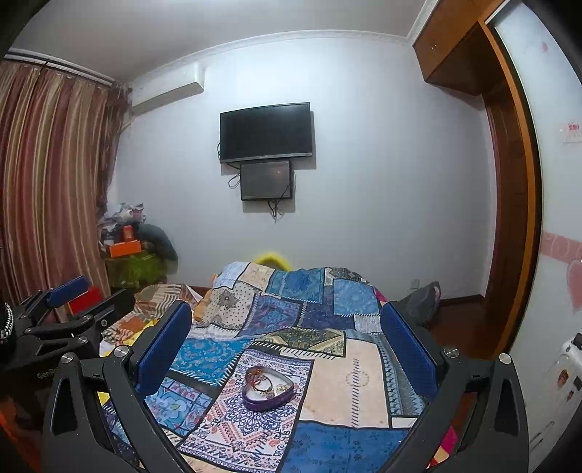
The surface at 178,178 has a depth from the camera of 1.82m.
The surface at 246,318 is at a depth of 0.83m.
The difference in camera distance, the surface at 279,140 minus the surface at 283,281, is 0.53m.
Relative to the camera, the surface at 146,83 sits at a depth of 1.58m.
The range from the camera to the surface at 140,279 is 1.49m.
